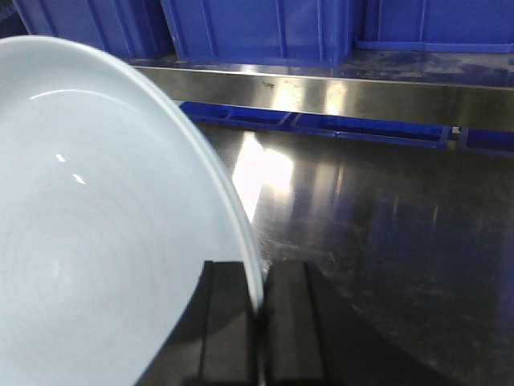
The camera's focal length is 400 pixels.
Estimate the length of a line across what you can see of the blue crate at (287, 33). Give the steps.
Actual size ~ 30.3 cm
Endpoints: (171, 33), (352, 33)
Size in the image = 352 - 171 = 181 px
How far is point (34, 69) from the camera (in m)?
0.140
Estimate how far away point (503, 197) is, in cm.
46.2
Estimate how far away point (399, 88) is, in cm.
51.8
